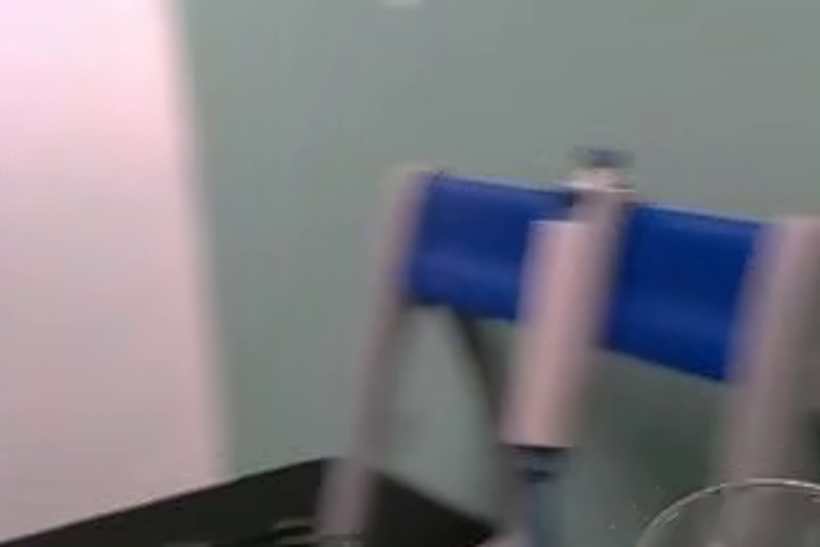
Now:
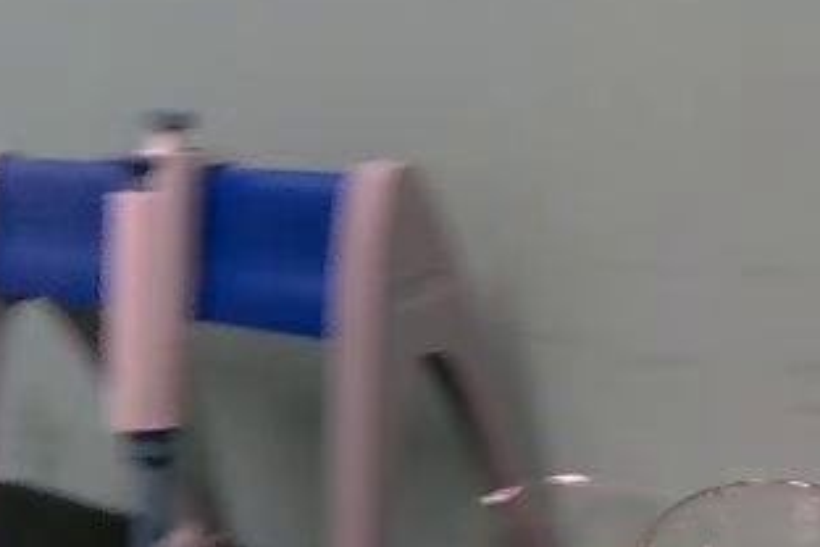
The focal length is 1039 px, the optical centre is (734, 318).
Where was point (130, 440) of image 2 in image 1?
[516, 452]
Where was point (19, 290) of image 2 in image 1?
[434, 298]
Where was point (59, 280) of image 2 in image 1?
[476, 293]
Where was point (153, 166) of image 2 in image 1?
[581, 199]
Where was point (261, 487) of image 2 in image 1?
[592, 506]
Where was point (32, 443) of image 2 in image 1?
[386, 429]
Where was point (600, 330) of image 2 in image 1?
out of view
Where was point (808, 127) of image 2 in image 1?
out of view
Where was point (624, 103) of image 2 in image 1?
out of view
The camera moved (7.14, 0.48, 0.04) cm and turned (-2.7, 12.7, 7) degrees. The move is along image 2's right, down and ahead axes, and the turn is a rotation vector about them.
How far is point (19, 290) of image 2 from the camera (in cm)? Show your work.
In image 1: (434, 298)
Lens distortion: too large to triangulate
Depth by eye ≈ 51.4 cm
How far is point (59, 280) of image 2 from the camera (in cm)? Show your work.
In image 1: (476, 293)
Lens distortion: too large to triangulate
Depth by eye ≈ 49.7 cm
